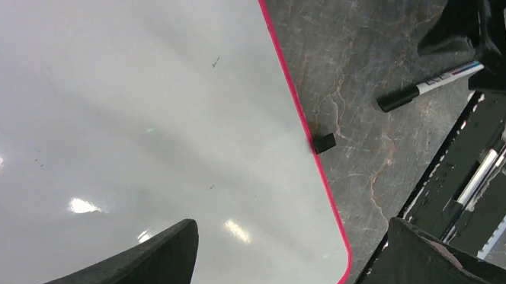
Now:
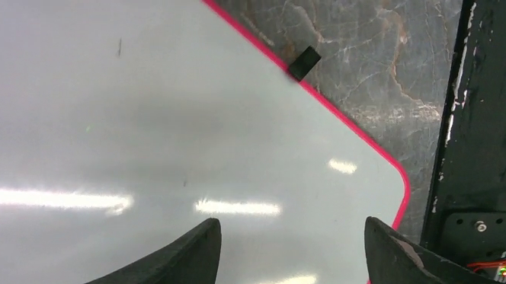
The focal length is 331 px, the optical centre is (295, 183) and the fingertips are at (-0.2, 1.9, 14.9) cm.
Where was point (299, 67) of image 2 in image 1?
[321, 144]
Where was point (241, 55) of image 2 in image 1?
[287, 113]
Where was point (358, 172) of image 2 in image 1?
[321, 242]
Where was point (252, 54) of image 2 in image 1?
[292, 116]
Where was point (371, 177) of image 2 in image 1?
[328, 250]
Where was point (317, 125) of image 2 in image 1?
[311, 191]
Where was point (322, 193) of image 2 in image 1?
[294, 245]
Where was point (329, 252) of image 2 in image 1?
out of view
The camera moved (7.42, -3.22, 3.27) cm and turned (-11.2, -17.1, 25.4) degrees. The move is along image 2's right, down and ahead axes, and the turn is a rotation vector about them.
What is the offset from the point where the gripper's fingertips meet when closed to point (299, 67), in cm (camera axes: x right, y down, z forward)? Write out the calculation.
Same point in image 1: (321, 144)
Lens distortion: small
With the camera's turn undone = (321, 144) rotated by (11.2, 17.1, -25.4) degrees = (389, 41)
Parallax in x = 389 − 299 = 90 px
Pixels from centre = 389 − 295 = 94 px
Depth = (focal length × move right − pixels from centre × move ahead) ÷ parallax = (331 × 7.42 − 94 × 3.27) ÷ 90 = (2456.02 − 307.38) ÷ 90 = 2148.64 ÷ 90 = 23.9 cm
Right of the camera = (x − centre x) × depth ÷ focal length = (299 − 295) × 23.9 ÷ 331 = 0.3 cm
Down from the camera = (y − centre y) × depth ÷ focal length = (67 − 183) × 23.9 ÷ 331 = -8.4 cm
Offset = (right, down, depth) − fingertips = (0.3, -8.4, 23.9) − (-0.2, 1.9, 14.9) = (0.5, -10.3, 9.0) cm
Would closing now pinch that exact spot? no
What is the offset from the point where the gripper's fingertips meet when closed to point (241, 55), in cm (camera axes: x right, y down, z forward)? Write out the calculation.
Same point in image 1: (287, 113)
Lens distortion: small
With the camera's turn undone = (287, 113) rotated by (11.2, 17.1, -25.4) degrees = (340, 29)
Parallax in x = 340 − 241 = 99 px
Pixels from centre = 340 − 295 = 45 px
Depth = (focal length × move right − pixels from centre × move ahead) ÷ parallax = (331 × 7.42 − 45 × 3.27) ÷ 99 = (2456.02 − 147.15) ÷ 99 = 2308.87 ÷ 99 = 23.3 cm
Right of the camera = (x − centre x) × depth ÷ focal length = (241 − 295) × 23.3 ÷ 331 = -3.8 cm
Down from the camera = (y − centre y) × depth ÷ focal length = (55 − 183) × 23.3 ÷ 331 = -9.0 cm
Offset = (right, down, depth) − fingertips = (-3.8, -9.0, 23.3) − (-0.2, 1.9, 14.9) = (-3.6, -10.9, 8.4) cm
Would closing now pinch that exact spot? no
